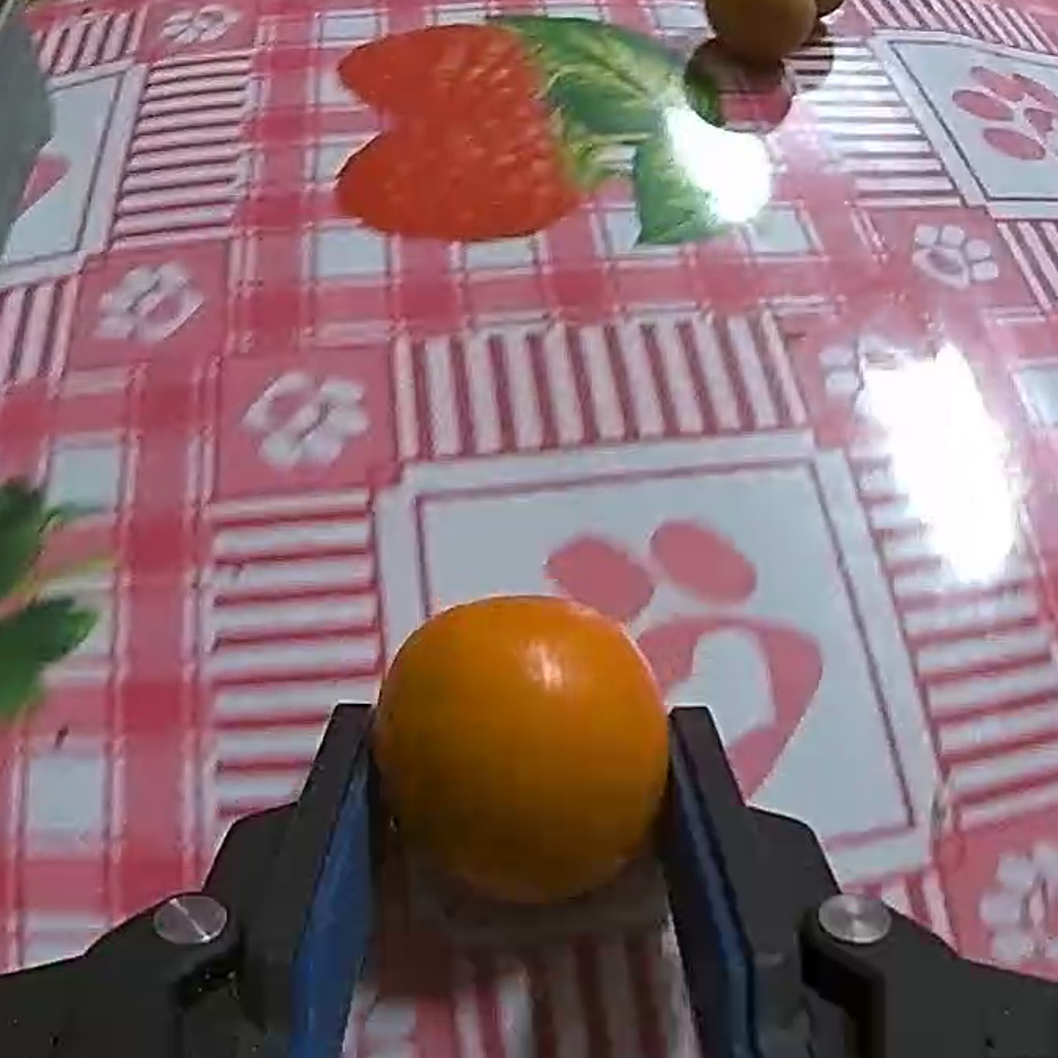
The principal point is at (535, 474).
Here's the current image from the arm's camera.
What are the coordinates, in cm, of the round orange tangerine in a camera-centered frame with axes x right, y down, z forward?
Answer: (0.0, 2.6, 9.6)
